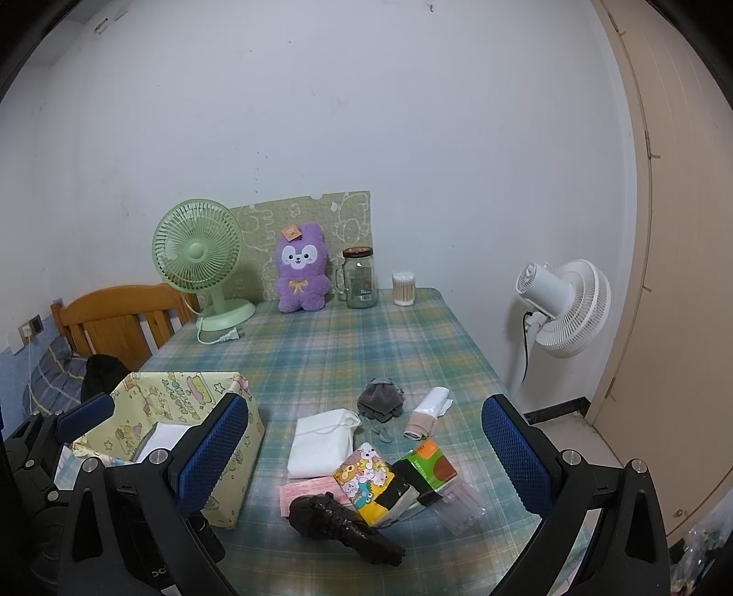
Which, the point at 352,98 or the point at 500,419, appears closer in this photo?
the point at 500,419

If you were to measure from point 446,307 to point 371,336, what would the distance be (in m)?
0.214

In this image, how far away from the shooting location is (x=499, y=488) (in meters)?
0.231

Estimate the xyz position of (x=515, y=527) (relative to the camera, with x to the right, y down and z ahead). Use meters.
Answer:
(0.145, 0.203, 0.183)

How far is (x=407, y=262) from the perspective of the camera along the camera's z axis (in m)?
0.770

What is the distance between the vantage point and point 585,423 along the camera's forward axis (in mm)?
1005

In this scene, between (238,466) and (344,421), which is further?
(344,421)

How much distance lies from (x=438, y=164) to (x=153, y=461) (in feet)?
2.601

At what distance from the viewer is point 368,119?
1.988 ft

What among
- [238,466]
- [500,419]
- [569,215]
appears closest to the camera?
[500,419]

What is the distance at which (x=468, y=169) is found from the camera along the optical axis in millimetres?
663

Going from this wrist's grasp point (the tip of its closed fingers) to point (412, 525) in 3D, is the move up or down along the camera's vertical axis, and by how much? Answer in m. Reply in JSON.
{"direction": "down", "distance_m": 0.161}

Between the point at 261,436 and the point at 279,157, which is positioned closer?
the point at 261,436

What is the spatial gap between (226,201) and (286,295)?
330mm

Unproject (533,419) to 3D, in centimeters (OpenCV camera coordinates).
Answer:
(79.2, 48.2, 108.1)

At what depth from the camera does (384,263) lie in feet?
2.523

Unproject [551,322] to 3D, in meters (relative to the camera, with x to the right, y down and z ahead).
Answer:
(0.518, 0.017, 0.658)

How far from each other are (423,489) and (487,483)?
83 millimetres

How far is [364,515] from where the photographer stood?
19.9cm

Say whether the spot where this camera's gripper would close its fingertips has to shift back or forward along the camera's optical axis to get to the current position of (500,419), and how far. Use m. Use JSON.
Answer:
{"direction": "back", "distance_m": 0.037}

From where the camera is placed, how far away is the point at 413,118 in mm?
605

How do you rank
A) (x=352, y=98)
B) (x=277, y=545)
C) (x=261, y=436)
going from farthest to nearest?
1. (x=352, y=98)
2. (x=261, y=436)
3. (x=277, y=545)

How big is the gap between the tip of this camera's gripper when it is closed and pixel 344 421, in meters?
0.200

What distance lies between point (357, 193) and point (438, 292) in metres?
0.343

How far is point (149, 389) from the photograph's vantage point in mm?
300

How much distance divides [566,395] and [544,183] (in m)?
0.952

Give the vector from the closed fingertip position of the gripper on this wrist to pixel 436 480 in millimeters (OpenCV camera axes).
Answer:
(65, 112, 89)
